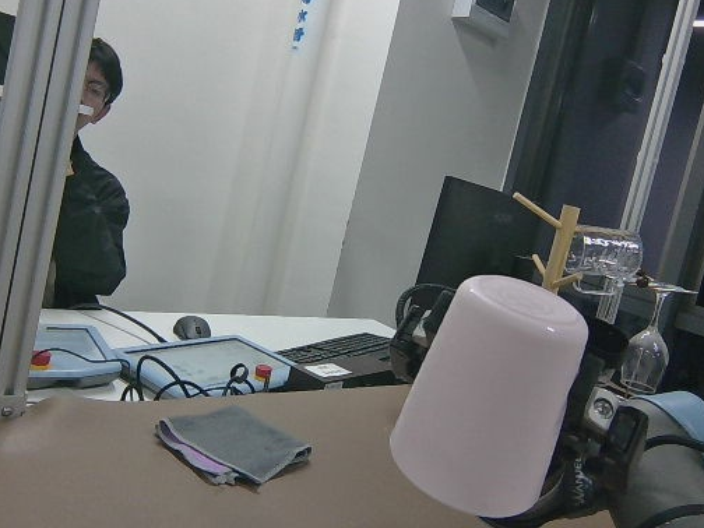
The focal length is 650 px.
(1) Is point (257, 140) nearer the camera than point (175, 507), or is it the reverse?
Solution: Point (175, 507).
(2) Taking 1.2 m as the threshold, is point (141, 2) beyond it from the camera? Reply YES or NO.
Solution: YES
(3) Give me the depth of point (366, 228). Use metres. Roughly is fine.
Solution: It's 2.7 m away.
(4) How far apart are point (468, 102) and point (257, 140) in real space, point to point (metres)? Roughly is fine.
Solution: 1.0 m or so.
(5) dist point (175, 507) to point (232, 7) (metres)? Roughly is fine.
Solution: I get 2.6 m.
